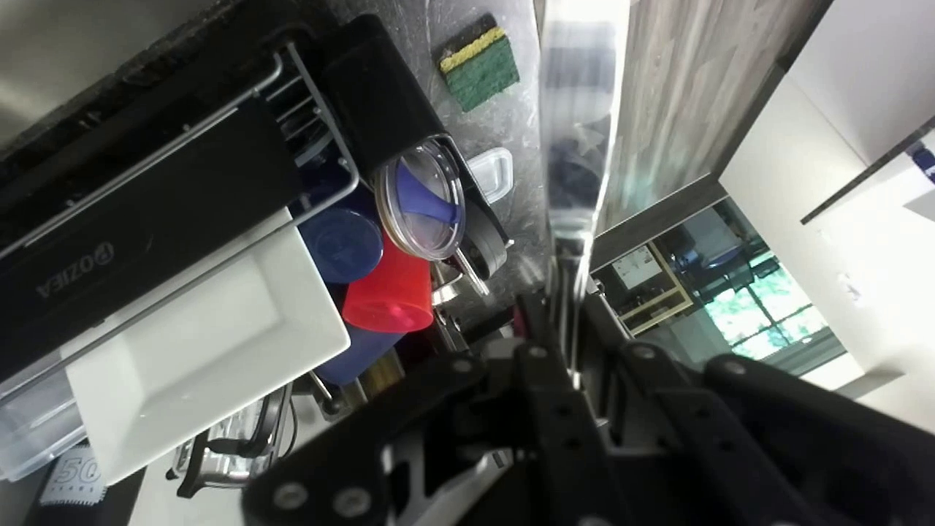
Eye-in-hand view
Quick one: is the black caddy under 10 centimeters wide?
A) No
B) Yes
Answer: B)
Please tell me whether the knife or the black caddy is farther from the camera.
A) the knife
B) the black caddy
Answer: B)
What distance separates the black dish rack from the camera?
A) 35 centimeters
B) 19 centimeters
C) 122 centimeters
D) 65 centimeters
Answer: A)
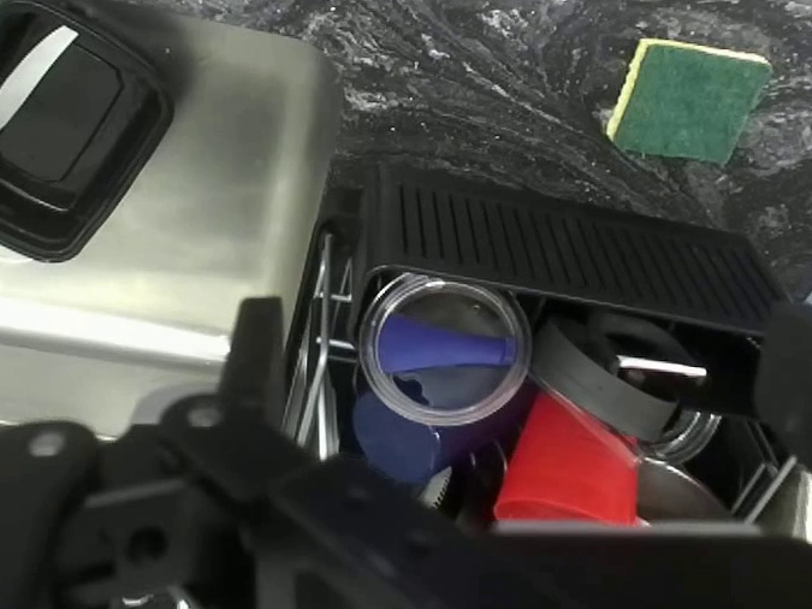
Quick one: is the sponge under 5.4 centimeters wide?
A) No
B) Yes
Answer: A)
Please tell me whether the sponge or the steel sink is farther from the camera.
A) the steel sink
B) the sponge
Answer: A)
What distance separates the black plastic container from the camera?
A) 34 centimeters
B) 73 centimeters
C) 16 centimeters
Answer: B)
